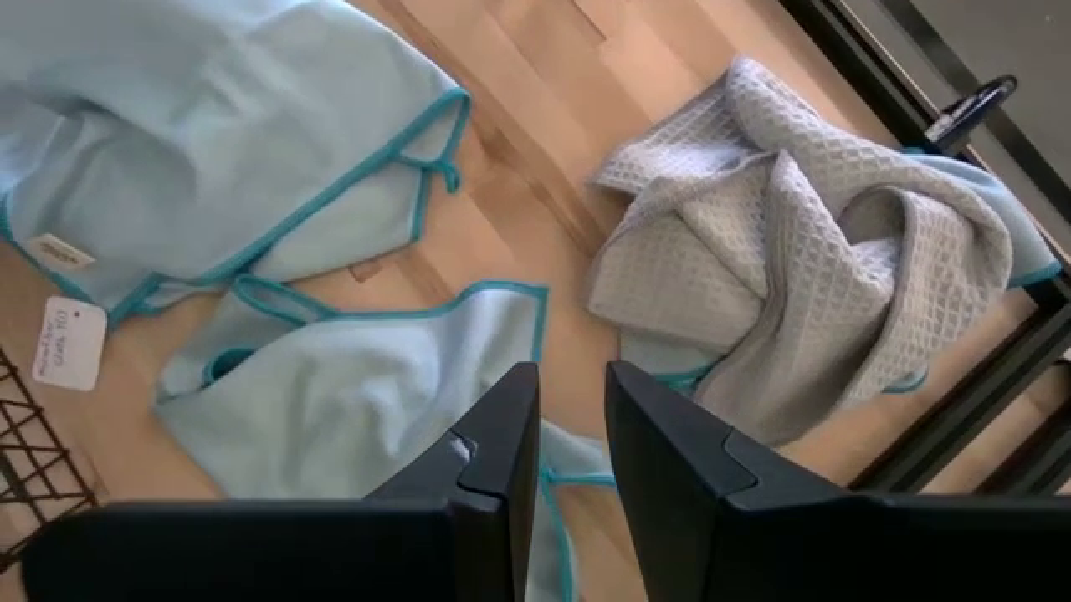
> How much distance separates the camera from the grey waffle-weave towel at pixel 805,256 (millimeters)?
271
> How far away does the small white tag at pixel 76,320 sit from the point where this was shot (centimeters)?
30.8
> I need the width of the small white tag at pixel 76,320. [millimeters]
34
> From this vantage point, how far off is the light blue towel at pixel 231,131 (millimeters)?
283
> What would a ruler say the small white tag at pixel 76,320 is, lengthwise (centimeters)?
4.9
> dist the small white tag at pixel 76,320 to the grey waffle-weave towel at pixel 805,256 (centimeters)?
40.0
